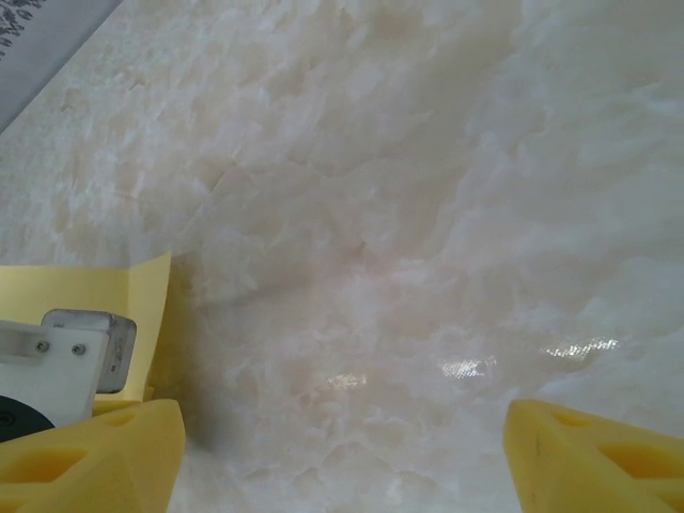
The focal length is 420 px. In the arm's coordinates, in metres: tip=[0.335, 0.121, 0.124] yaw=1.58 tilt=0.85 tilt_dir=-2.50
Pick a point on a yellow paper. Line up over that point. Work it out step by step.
Yellow paper: pixel (19, 307)
Going straight down, the gripper lands at: (487, 381)
Error right in the picture ≈ -0.290 m
Error up in the picture ≈ 0.044 m
Picture right, in the arm's axes = (cos(yaw), sin(yaw)) = (cos(1.58), sin(1.58)) = (-0.009, 1.000)
Picture up, in the arm's axes = (-sin(yaw), cos(yaw)) = (-1.000, -0.009)
Move = error right · picture right + error up · picture up = -0.290 · (-0.009, 1.000) + 0.044 · (-1.000, -0.009) = (-0.041, -0.290) m
Goal = tip + move = (0.335, 0.121) + (-0.041, -0.290) = (0.294, -0.169) m
Distance to move = √((-0.041)² + (-0.290)²) = 0.293 m
Lined up before the move (within 0.02 m)? 0.293 ≥ 0.02, so no
